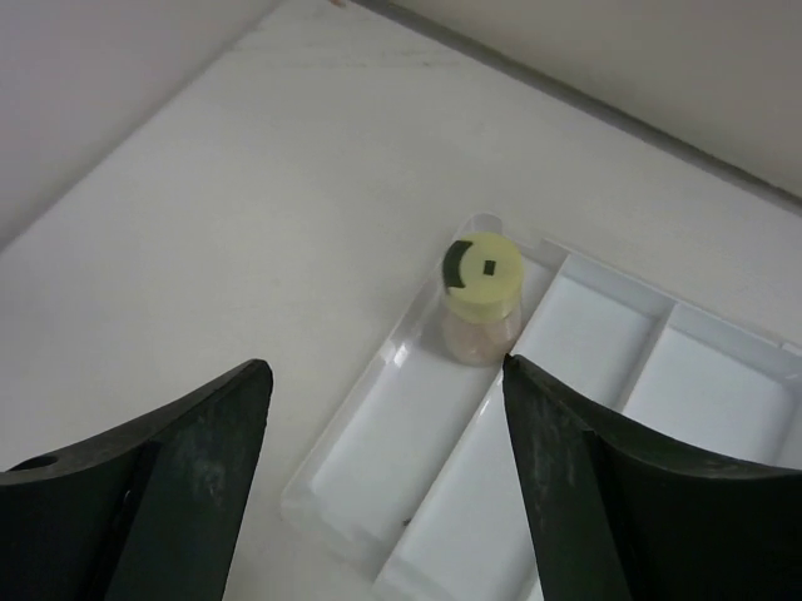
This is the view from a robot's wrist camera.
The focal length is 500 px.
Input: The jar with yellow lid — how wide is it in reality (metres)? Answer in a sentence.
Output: Edge to edge, the jar with yellow lid spans 0.044 m.
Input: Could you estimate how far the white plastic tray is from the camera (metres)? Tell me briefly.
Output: The depth of the white plastic tray is 0.343 m.
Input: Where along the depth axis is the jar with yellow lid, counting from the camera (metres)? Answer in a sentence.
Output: From where the picture was taken, the jar with yellow lid is about 0.278 m away.
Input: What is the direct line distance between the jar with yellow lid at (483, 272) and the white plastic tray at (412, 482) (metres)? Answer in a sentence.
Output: The real-world distance between the jar with yellow lid at (483, 272) and the white plastic tray at (412, 482) is approximately 0.160 m.
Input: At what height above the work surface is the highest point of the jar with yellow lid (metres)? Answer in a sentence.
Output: Measured up from the work surface, the highest point of the jar with yellow lid is at 0.111 m.
